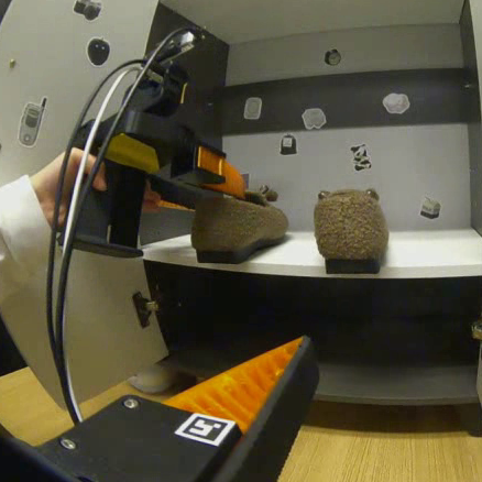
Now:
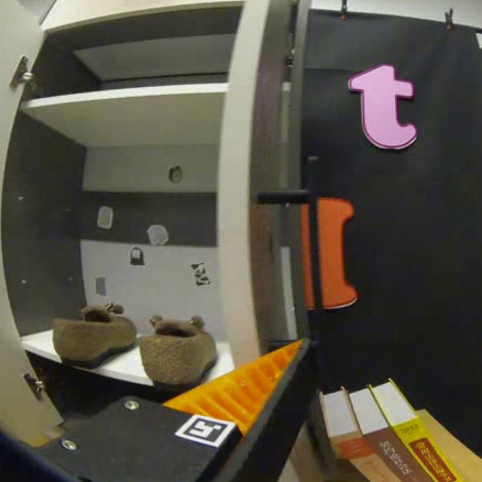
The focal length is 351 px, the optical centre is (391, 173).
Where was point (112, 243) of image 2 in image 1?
[260, 135]
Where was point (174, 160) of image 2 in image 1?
[329, 43]
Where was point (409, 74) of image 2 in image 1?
out of view
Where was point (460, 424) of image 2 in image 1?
out of view
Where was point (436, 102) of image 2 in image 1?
out of view
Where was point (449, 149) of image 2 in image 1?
out of view
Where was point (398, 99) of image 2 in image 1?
out of view
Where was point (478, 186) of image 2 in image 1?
out of view
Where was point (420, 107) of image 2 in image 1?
out of view
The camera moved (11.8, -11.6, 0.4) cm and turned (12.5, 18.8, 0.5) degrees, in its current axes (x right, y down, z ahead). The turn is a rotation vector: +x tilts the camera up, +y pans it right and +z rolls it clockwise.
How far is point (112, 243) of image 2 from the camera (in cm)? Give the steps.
Match in image 1: (260, 135)
Lens distortion: too large to triangulate
Depth by eye ≈ 54.5 cm
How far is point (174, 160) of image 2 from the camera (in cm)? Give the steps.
Match in image 1: (329, 43)
Lens distortion: too large to triangulate
Depth by eye ≈ 62.6 cm
